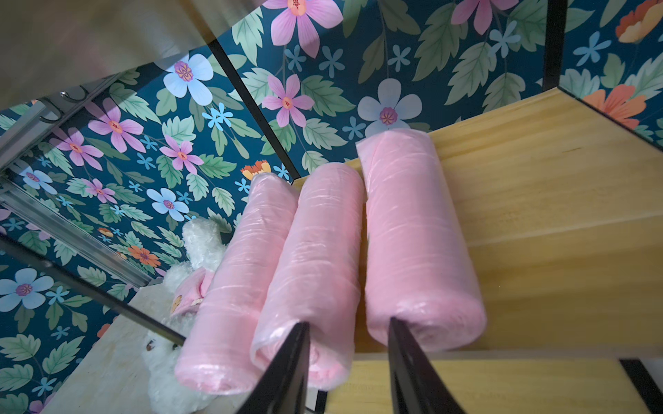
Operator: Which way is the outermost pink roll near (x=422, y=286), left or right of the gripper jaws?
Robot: Relative to the end effector, the outermost pink roll near (x=422, y=286) falls on the right.
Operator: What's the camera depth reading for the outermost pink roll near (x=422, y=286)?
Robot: Judging by eye, the outermost pink roll near (x=422, y=286) is 8.4 cm from the camera.
